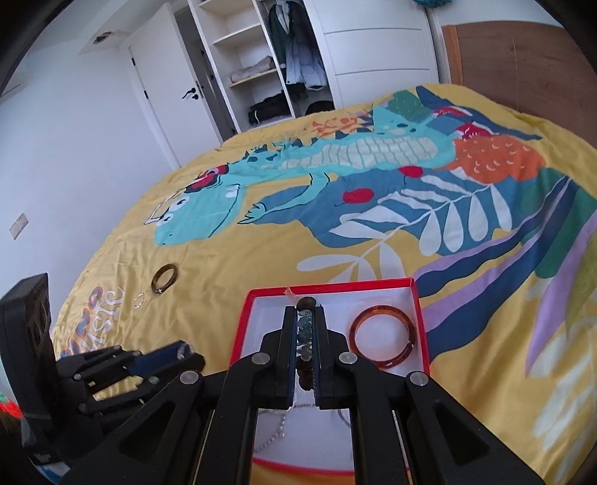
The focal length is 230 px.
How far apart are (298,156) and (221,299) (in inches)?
19.16

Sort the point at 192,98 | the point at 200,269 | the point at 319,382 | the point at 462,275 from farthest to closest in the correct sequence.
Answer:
the point at 192,98 → the point at 200,269 → the point at 462,275 → the point at 319,382

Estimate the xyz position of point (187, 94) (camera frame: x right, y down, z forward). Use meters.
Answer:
(-0.932, -1.287, 1.342)

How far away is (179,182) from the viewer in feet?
2.979

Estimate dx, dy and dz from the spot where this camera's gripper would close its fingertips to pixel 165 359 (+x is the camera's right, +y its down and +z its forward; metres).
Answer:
(-0.112, 0.047, 0.016)

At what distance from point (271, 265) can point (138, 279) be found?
1.217 feet

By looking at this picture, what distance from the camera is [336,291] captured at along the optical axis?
0.270m

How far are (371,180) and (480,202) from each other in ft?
0.752

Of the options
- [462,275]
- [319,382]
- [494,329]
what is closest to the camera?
[319,382]

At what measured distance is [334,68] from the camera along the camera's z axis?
3.391 feet

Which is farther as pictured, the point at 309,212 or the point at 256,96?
the point at 256,96

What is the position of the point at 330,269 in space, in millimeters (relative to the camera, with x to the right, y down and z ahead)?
(37, 21, 323)

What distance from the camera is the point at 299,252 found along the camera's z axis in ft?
1.189

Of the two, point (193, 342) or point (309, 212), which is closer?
point (193, 342)

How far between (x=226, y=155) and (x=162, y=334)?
0.813 metres

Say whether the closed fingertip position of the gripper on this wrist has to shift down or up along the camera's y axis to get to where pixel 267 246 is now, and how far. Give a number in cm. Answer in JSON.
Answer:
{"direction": "up", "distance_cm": 5.1}

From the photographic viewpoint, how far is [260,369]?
0.235 ft

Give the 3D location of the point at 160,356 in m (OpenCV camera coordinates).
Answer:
(-0.114, 0.080, 0.144)

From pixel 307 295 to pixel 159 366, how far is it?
188 millimetres

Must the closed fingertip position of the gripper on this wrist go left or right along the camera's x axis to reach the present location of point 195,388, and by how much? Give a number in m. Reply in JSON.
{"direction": "left", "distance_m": 0.036}

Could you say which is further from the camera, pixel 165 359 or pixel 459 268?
pixel 459 268

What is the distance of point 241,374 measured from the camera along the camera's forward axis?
69mm

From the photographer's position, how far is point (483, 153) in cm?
35.5

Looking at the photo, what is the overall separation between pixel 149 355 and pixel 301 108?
172.5 cm

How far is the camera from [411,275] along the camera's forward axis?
273mm

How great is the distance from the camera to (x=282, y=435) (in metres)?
0.188

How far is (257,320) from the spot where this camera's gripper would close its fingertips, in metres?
0.186
